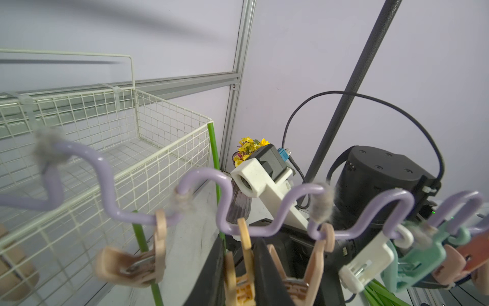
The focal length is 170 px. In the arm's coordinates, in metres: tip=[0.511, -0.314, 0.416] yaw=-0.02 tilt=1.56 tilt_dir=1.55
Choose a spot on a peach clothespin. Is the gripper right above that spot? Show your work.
Peach clothespin: at (238, 292)
Spot straight below the gripper: (240, 247)
Offset right in the picture ≈ 0.000 m
Offset up in the picture ≈ -0.016 m
Picture right, in the arm's axes = (cos(yaw), sin(yaw)) = (cos(-0.02), sin(-0.02)) = (1.000, -0.020)
Picture up, in the arm's axes = (-sin(yaw), cos(yaw)) = (0.020, 1.000)
Move = offset right × picture right + offset up × picture up = 0.000 × (1.000, -0.020) + (-0.016) × (0.020, 1.000) = (0.000, -0.016) m
Target = tip + move = (0.511, -0.314) + (0.000, -0.016) = (0.511, -0.330) m
Length of the move = √(0.000² + (-0.016)²) = 0.016 m
Lined up (within 0.02 m)? 0.016 < 0.02, so yes
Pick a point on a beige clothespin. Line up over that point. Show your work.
Beige clothespin: at (303, 288)
Spot straight below the gripper: (240, 247)
Offset right in the picture ≈ 0.045 m
Offset up in the picture ≈ -0.003 m
Picture right, in the arm's axes = (cos(yaw), sin(yaw)) = (cos(-0.02), sin(-0.02)) = (1.000, -0.020)
Picture up, in the arm's axes = (-sin(yaw), cos(yaw)) = (0.020, 1.000)
Move = offset right × picture right + offset up × picture up = 0.045 × (1.000, -0.020) + (-0.003) × (0.020, 1.000) = (0.045, -0.004) m
Target = tip + move = (0.511, -0.314) + (0.045, -0.004) = (0.556, -0.318) m
Length of the move = √(0.045² + (-0.004)²) = 0.045 m
Lined up to begin with (within 0.02 m)? 0.045 ≥ 0.02, so no
